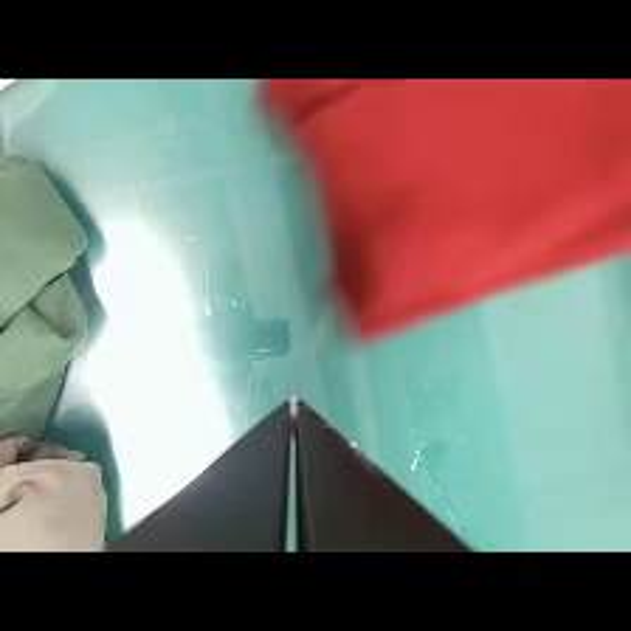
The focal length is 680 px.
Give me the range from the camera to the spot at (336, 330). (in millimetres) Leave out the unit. 402
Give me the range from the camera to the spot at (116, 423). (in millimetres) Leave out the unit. 398
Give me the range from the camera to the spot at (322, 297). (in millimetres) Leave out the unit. 399
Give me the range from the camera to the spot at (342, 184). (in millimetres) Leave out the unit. 381
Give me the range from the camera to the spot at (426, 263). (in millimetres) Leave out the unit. 385
